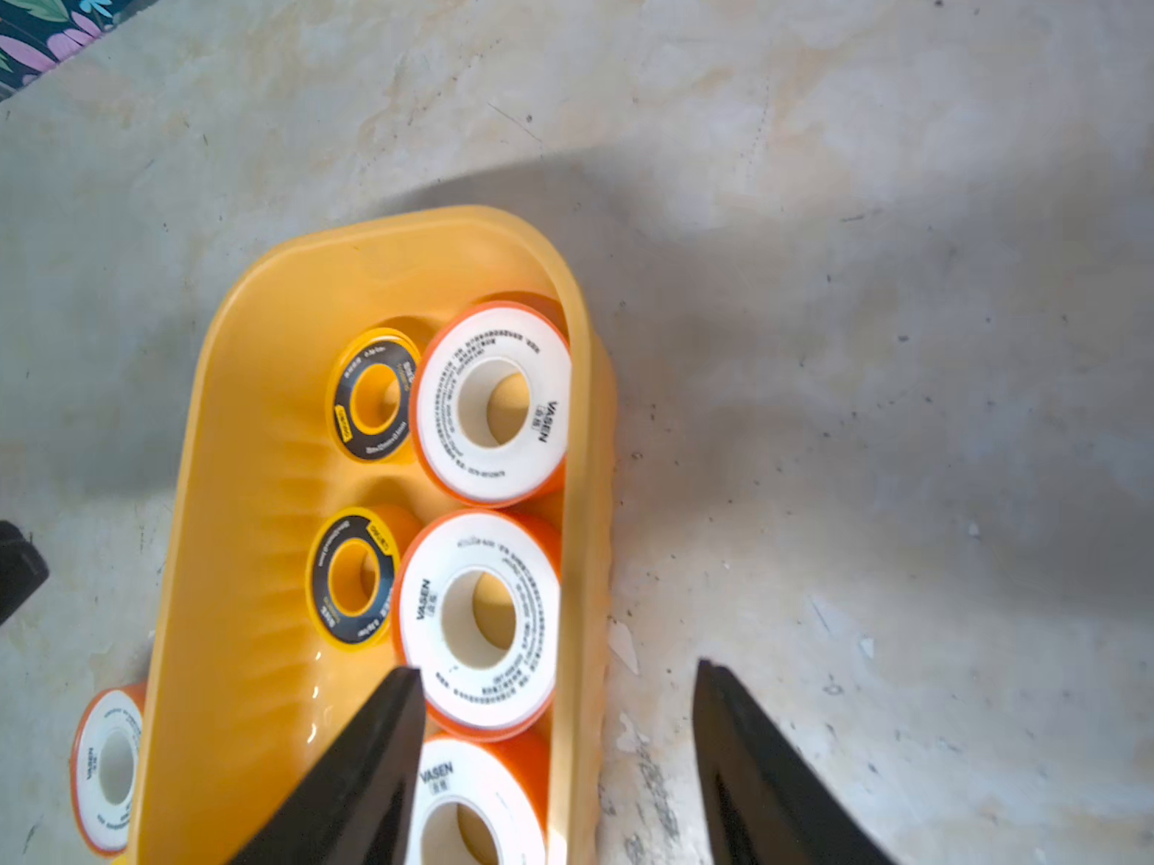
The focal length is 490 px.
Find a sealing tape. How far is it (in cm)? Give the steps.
Position in the image: (498, 341)
Edges: (485, 505), (495, 302)
Size in pixels = √((495 − 485)² + (505 − 302)²) = 203 px
Physical size ≈ 6.9 cm
Distance from the camera = focal length × physical size ÷ size in pixels = 490 × 6.9 ÷ 203 = 16.7 cm
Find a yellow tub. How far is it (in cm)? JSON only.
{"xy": [258, 694], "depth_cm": 19.9}
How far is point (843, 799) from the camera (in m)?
0.15
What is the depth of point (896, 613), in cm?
14.8
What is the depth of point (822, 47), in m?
0.18
